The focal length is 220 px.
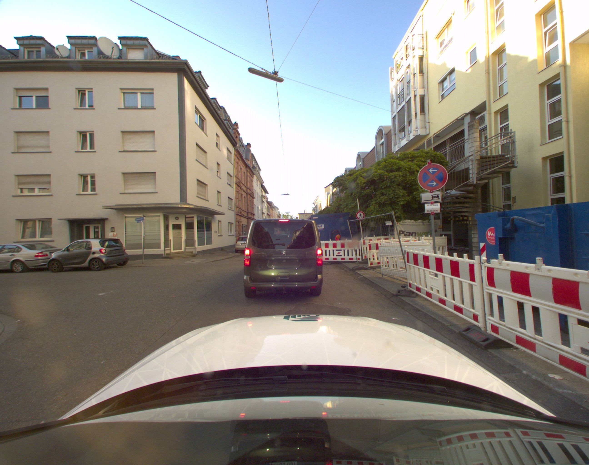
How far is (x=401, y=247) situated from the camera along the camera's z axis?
614cm

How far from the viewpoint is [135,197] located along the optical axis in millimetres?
14321

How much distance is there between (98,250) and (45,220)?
816cm

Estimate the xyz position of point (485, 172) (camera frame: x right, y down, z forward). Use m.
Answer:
(6.87, -2.13, 8.12)

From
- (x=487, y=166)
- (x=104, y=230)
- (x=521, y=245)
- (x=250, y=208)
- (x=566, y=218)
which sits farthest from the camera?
(x=250, y=208)

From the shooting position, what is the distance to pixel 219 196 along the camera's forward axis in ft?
71.5

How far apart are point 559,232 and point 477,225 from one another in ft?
5.28

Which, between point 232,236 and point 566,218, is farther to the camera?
point 232,236

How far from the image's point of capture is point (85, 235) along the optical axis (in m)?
14.5

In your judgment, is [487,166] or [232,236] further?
[232,236]

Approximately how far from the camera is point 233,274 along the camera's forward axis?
26.9 feet

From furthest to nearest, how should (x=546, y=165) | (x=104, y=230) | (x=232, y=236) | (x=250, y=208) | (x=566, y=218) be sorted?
(x=250, y=208) > (x=232, y=236) > (x=104, y=230) > (x=546, y=165) > (x=566, y=218)

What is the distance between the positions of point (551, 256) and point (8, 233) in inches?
965

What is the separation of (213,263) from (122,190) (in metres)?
8.29

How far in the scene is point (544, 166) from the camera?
342 inches

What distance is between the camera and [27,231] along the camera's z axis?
47.7 feet

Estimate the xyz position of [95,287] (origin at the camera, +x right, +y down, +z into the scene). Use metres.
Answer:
(-6.41, 1.75, 6.96)

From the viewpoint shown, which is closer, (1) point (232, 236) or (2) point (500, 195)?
(2) point (500, 195)

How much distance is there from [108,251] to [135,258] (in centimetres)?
373

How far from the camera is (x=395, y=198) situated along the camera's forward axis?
945 cm

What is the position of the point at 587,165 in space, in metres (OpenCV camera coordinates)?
(10.08, -2.26, 7.69)

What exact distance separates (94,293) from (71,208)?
40.0 feet

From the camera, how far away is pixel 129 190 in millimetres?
14472
